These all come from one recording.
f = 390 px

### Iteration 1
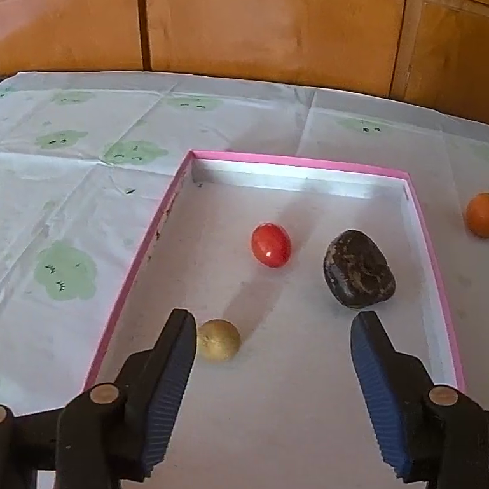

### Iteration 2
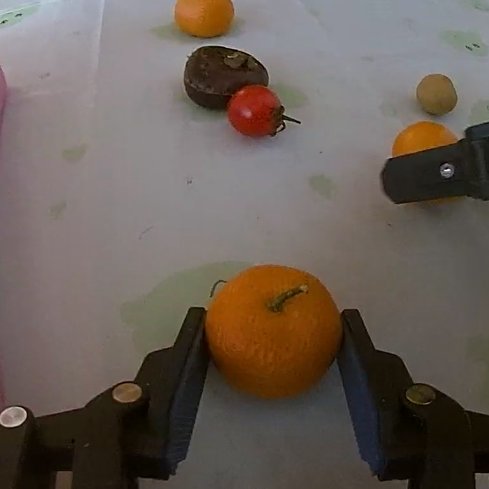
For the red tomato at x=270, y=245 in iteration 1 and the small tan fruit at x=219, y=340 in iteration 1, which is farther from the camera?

Depth comparison of the red tomato at x=270, y=245 in iteration 1 and the small tan fruit at x=219, y=340 in iteration 1: the farther is the red tomato.

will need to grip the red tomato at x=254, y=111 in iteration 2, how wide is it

A gripper closing on the red tomato at x=254, y=111 in iteration 2 needs an opening of about 27 mm.

